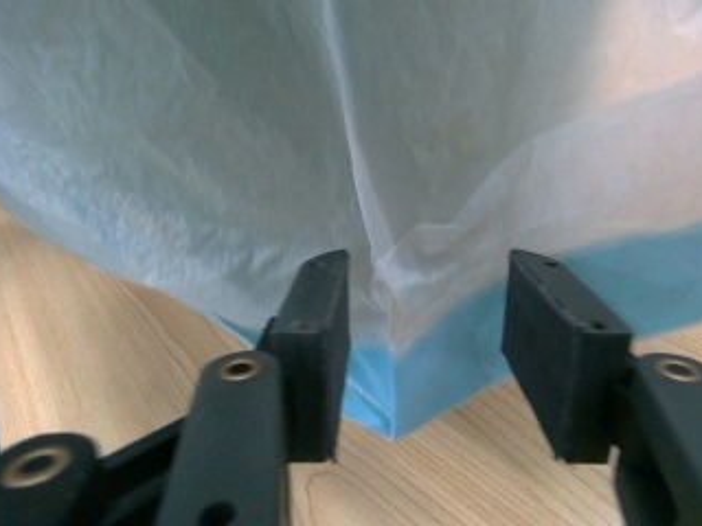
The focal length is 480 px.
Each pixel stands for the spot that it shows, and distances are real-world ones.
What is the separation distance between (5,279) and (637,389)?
37.7 centimetres

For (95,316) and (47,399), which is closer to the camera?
(47,399)

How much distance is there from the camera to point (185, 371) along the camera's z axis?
23.3cm

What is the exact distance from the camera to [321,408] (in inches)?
2.90

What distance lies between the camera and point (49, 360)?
0.26 metres

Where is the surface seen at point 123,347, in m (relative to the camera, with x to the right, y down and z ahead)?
(-0.117, 0.044, 0.255)

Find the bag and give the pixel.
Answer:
(406, 272)

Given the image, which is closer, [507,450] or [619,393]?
[619,393]

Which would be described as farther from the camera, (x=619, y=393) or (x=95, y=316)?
(x=95, y=316)

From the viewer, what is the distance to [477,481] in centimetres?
16.3

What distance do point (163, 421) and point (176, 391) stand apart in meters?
0.01

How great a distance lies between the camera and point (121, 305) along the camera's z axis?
0.914ft

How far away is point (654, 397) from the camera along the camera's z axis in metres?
0.06

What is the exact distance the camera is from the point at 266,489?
50 mm

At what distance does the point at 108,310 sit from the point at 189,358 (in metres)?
0.07

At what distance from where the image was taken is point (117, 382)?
0.24m

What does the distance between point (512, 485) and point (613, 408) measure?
10.6 centimetres

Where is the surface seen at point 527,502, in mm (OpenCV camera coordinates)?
(59, 80, 154)
